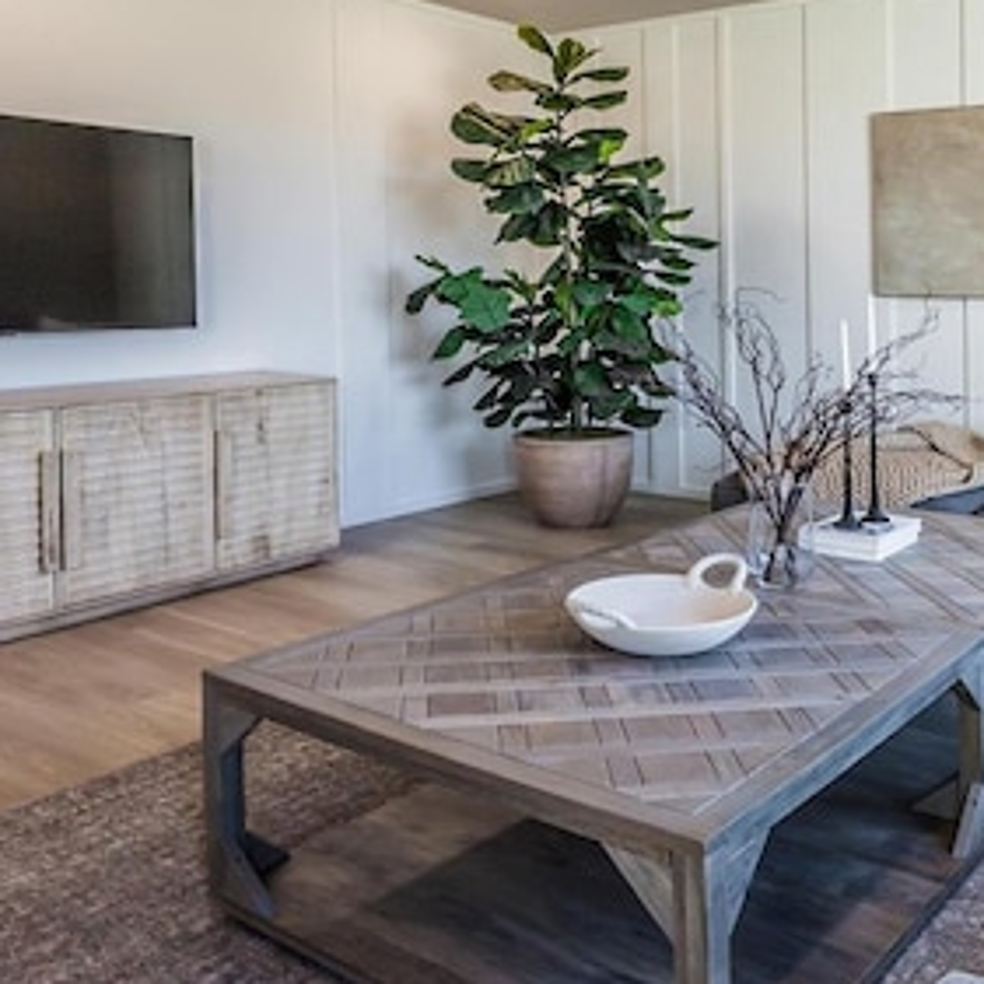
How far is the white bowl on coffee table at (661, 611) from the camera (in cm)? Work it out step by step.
Opposite edges: (577, 627), (753, 591)
Actual span ≈ 32.7 cm
Span in pixels = sqrt((753 - 577)^2 + (627 - 591)^2) = 180 px
Focal length ≈ 1310 px
Distance = focal length * actual span / span in pixels = 1310 * 32.7 / 180 = 238.0 cm
